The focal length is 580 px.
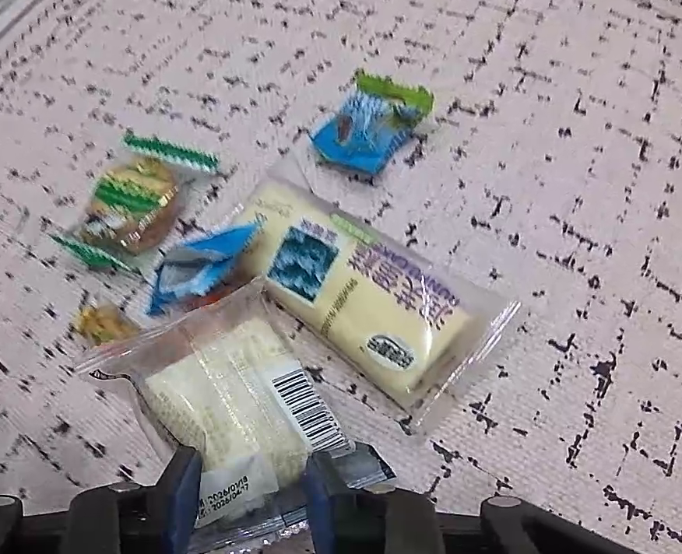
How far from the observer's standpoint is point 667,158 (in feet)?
0.897

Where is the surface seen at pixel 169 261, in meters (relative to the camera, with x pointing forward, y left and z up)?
(0.248, 0.075, 0.008)

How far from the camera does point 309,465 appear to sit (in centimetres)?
12.1

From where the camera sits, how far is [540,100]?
0.988 feet

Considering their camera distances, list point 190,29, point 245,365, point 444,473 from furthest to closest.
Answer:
point 190,29 > point 444,473 > point 245,365

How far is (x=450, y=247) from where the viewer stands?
257 mm

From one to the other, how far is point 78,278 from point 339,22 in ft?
0.756

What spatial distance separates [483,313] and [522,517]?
0.492ft

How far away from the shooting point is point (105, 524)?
75mm

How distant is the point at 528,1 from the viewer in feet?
1.147

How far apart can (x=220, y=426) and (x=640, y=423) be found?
0.561ft

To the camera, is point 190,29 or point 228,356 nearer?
point 228,356

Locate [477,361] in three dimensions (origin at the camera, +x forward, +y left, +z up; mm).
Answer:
(228, -55, -33)

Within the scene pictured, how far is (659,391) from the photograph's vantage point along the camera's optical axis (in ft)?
0.708

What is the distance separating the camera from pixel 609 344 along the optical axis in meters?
0.228

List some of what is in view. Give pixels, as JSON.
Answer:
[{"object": "clear barcoded wrapper", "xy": [231, 394]}]

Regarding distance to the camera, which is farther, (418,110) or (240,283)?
(418,110)

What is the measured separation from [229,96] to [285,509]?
0.871ft
